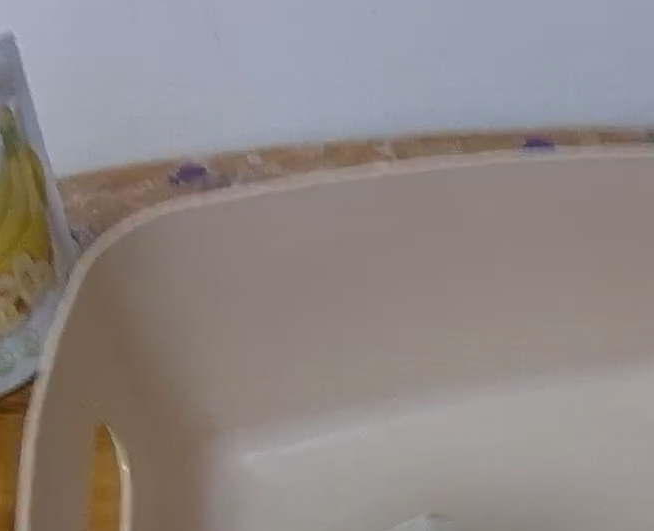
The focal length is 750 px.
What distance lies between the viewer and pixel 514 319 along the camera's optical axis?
0.935 feet

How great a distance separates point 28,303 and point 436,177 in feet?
0.678

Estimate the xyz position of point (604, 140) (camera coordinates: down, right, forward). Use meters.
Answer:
(-0.097, 0.202, 0.523)

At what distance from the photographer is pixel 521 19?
0.493 meters

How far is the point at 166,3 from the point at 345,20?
0.119 meters

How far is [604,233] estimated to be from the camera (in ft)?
0.884

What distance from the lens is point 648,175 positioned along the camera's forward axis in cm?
26.0

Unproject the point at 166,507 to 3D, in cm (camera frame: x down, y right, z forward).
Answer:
(8.1, -5.7, 24.4)

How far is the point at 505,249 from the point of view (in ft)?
0.878

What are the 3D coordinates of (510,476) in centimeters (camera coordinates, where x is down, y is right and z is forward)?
(8.1, 7.1, 27.5)

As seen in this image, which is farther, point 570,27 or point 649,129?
point 649,129

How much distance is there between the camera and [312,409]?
29.4 centimetres

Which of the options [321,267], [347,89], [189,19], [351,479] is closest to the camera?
[321,267]

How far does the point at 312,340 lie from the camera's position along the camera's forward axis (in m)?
0.276

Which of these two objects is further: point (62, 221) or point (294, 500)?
point (62, 221)

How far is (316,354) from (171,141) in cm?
29.2

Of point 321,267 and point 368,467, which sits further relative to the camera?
point 368,467

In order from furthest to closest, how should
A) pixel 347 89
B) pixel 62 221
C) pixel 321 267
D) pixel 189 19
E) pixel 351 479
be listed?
1. pixel 347 89
2. pixel 189 19
3. pixel 62 221
4. pixel 351 479
5. pixel 321 267

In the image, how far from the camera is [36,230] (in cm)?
34.7

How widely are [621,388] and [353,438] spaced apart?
11.9cm

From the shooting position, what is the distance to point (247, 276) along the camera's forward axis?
0.842ft

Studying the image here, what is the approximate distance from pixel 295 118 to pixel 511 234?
0.948 feet

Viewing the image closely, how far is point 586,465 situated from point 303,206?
0.494 ft
